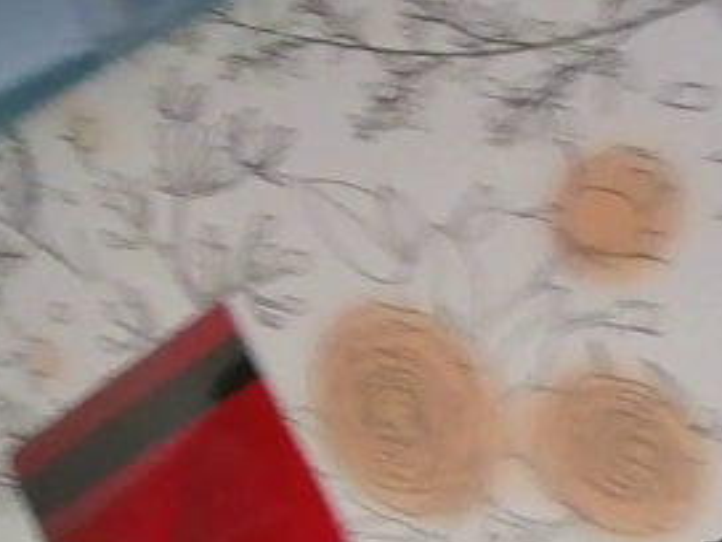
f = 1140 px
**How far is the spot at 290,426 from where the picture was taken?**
221 mm.

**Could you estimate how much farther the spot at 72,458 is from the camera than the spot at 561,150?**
83 mm.

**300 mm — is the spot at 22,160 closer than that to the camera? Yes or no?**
Yes.

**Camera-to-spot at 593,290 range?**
179 mm.

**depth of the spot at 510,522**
197 mm.

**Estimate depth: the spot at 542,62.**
176 mm.

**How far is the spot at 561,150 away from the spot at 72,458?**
140 mm.

